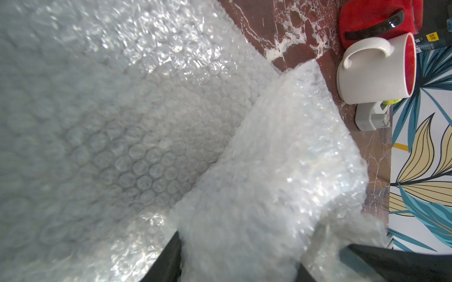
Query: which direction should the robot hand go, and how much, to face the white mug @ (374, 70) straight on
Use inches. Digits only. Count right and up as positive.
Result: [+9, +3]
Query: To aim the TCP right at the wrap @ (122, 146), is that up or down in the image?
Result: up
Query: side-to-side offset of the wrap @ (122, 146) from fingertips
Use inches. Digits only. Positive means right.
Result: -3
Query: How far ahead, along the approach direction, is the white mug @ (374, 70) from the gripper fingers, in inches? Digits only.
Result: 7
